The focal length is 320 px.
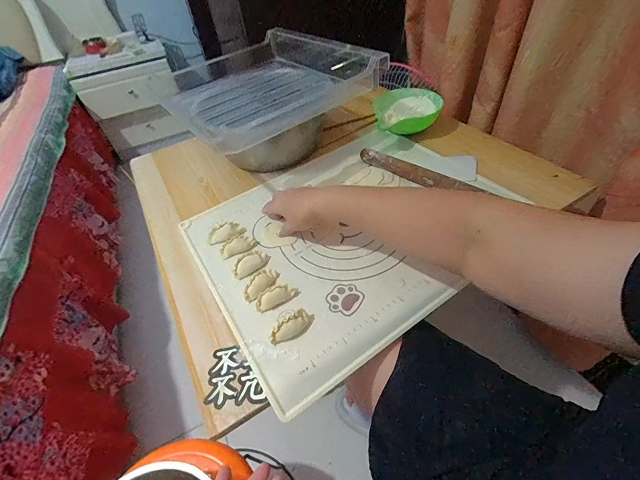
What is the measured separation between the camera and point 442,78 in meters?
0.893

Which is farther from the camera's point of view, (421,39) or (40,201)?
(421,39)

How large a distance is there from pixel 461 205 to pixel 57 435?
796 millimetres

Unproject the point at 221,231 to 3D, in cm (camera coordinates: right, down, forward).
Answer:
(-16.7, -1.4, 53.7)

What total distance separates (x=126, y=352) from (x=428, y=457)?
3.070 ft

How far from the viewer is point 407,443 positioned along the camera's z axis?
0.417 metres

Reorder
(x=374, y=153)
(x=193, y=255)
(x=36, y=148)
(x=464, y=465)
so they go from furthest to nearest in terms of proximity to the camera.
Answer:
(x=36, y=148) → (x=374, y=153) → (x=193, y=255) → (x=464, y=465)

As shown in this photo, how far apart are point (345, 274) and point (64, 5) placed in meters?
2.166

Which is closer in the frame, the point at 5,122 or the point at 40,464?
the point at 40,464

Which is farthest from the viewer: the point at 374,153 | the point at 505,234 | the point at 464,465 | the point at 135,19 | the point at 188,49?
the point at 188,49

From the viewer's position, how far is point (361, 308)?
0.420 m

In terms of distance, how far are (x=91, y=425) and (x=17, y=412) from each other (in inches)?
6.27

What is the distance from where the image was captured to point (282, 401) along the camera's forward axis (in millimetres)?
356

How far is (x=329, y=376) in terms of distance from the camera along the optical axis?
37.3 centimetres

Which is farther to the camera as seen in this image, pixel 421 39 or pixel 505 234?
pixel 421 39

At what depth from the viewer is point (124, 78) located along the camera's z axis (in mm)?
1541

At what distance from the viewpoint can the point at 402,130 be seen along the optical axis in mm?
684

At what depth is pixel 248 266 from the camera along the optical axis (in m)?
0.481

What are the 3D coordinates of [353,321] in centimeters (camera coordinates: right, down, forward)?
(4.3, 10.5, 40.9)

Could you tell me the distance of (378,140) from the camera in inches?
27.53

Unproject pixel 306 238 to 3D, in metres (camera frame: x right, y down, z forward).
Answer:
(-0.022, -0.002, 0.519)

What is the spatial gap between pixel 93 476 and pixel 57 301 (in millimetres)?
395

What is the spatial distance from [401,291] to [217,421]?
10.79 inches
